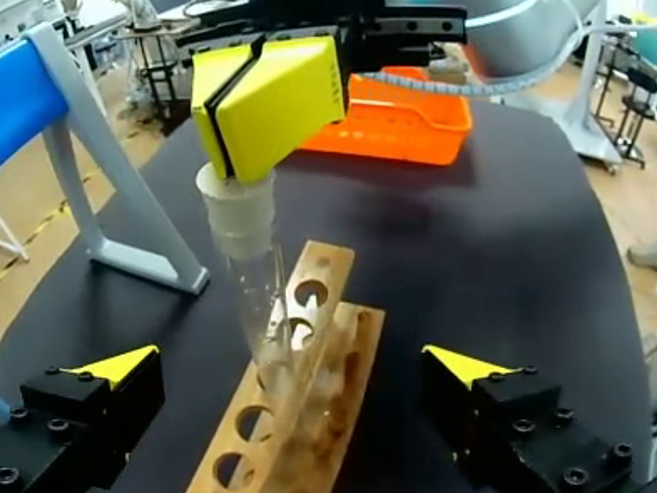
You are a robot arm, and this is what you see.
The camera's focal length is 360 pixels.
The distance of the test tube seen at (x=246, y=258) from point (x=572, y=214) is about 46 centimetres.
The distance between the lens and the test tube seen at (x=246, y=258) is 10 centimetres.
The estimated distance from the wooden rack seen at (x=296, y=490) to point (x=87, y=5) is 560 centimetres.
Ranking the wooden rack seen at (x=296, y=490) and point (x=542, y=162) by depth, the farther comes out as point (x=542, y=162).
